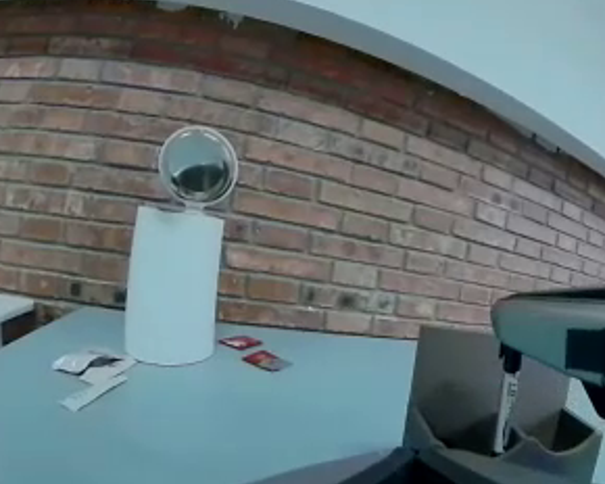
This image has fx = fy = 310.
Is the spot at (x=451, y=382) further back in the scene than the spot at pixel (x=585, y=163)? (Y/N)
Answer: N
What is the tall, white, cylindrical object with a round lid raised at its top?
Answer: It appears to be a white bin or canister with its lid open.
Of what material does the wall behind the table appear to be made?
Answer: Reddish-brown brick
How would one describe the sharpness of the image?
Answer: Somewhat soft and low in resolution
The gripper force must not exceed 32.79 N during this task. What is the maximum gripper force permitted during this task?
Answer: 32.79 N
